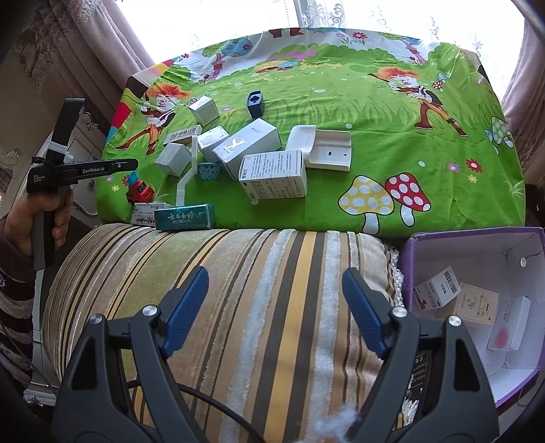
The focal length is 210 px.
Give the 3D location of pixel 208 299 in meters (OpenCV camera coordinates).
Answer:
(-0.047, 0.061, 0.133)

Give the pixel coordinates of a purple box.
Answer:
(476, 245)

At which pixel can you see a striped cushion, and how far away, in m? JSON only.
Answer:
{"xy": [259, 279], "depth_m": 0.143}

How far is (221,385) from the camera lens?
84 millimetres

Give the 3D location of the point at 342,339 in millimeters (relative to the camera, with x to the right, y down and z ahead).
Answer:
(40, 77, 105)

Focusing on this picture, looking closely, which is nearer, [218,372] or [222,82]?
[218,372]

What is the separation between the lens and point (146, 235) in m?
0.218

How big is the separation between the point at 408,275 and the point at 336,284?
3.61 inches

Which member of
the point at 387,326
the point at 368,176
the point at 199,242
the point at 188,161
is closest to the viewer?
the point at 387,326

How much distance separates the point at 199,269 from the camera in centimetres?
10.7

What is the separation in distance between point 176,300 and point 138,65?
807mm

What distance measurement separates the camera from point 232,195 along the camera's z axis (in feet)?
0.874

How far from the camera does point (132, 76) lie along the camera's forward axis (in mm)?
375

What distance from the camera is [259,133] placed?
0.261 metres

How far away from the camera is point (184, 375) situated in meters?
0.088

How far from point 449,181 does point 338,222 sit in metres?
0.171

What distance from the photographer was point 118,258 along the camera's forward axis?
18.1 centimetres

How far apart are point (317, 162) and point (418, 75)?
1.343ft

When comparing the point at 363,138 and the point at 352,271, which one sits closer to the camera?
the point at 352,271
